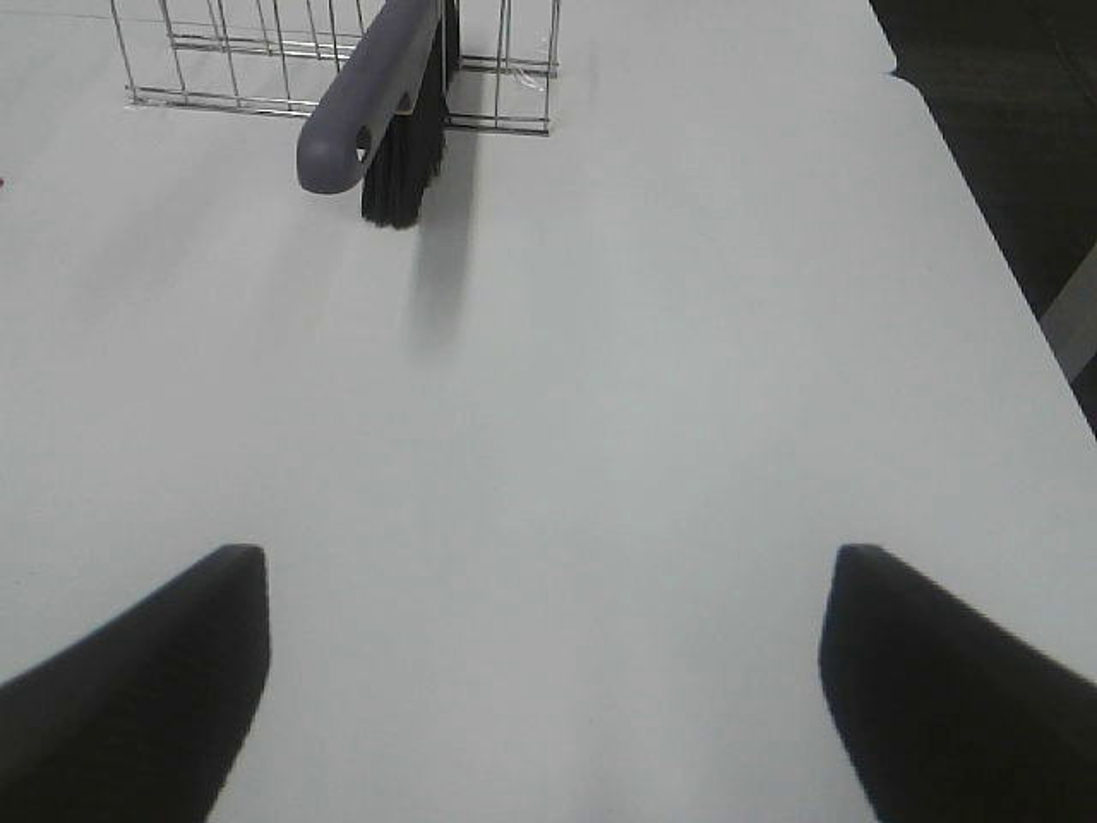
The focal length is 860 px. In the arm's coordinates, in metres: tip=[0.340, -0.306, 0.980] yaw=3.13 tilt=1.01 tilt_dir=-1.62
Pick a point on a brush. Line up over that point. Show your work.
Brush: pixel (381, 103)
Where the gripper would land: below the image
Gap right in the image ≈ -0.065 m
Gap up in the image ≈ 0.302 m
Image right, in the arm's axes = (cos(yaw), sin(yaw)) = (cos(3.13), sin(3.13)) = (-1.000, 0.012)
Image up, in the arm's axes = (-sin(yaw), cos(yaw)) = (-0.012, -1.000)
Move = gap right * image right + gap up * image up = -0.065 * (-1.000, 0.012) + 0.302 * (-0.012, -1.000) = (0.061, -0.303) m
Goal = tip + move = (0.340, -0.306) + (0.061, -0.303) = (0.401, -0.609) m
Length of the move = sqrt(0.061^2 + (-0.303)^2) = 0.309 m
Lined up to begin with (within 0.02 m)? 0.309 >= 0.02, so no
